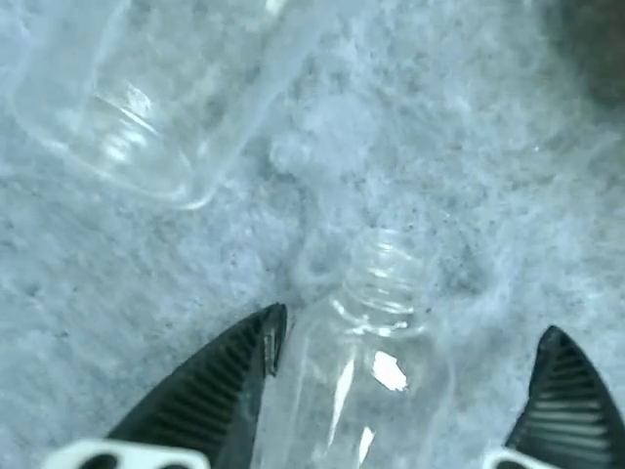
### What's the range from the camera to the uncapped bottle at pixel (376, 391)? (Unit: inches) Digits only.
4.8

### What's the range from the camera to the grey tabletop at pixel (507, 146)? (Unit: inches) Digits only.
4.3

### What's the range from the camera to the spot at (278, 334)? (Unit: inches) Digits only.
4.5

